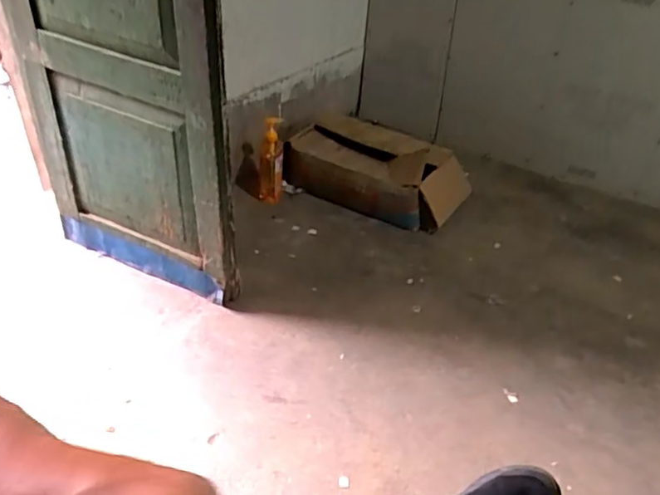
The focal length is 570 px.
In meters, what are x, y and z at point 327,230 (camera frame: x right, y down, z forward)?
(-0.007, -0.051, 1.731)

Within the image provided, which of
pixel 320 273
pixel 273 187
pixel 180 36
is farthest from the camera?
pixel 273 187

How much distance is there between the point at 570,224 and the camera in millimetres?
1724

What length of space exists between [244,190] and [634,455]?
1308 mm

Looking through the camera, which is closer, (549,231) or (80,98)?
(80,98)

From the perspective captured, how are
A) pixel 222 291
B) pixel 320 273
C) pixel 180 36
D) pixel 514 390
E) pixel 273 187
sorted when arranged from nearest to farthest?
pixel 180 36, pixel 514 390, pixel 222 291, pixel 320 273, pixel 273 187

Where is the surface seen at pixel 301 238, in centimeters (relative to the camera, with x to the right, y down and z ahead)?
(-8.3, -2.6, 171.2)

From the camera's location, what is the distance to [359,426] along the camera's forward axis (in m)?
1.180

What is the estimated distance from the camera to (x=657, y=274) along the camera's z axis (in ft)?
5.242

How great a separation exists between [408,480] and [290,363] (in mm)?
373

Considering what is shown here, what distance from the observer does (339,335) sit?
54.19 inches

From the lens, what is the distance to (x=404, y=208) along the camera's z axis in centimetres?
167.8

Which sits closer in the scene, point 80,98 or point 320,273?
point 80,98

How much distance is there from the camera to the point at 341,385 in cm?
125.1

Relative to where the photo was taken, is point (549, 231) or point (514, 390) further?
point (549, 231)

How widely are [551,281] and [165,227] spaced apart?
993mm

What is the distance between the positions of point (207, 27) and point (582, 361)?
42.99 inches

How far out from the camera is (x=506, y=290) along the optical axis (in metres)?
1.490

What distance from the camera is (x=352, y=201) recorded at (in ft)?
5.813

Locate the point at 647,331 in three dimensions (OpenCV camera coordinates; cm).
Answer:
(80.3, 21.3, 140.8)

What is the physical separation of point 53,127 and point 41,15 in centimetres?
26.0

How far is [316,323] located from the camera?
55.78 inches

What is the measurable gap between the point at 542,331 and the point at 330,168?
2.613 feet
